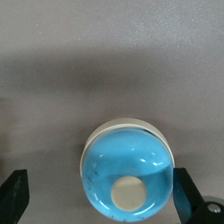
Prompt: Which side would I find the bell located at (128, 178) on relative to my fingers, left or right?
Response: right

